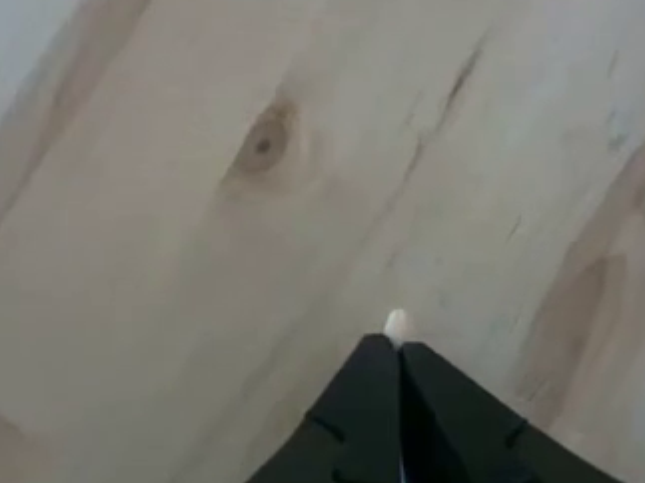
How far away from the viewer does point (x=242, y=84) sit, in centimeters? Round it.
13cm
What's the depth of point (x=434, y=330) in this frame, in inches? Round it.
5in
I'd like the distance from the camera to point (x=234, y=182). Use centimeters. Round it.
12cm
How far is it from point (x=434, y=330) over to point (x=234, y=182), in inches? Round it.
2in
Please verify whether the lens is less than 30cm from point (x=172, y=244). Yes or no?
Yes
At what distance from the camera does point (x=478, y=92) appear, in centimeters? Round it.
13cm
